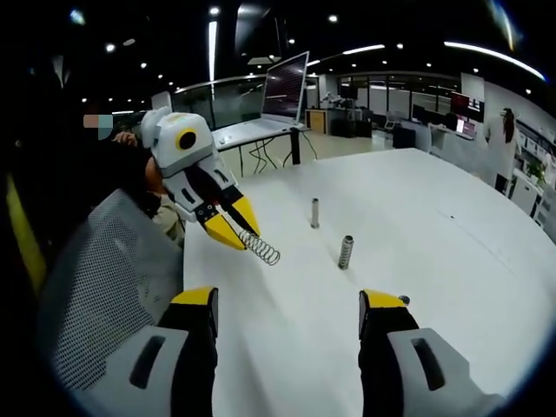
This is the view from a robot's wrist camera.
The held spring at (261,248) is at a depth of 18.9cm.
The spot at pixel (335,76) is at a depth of 482.7cm.
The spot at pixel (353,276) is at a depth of 24.5cm.
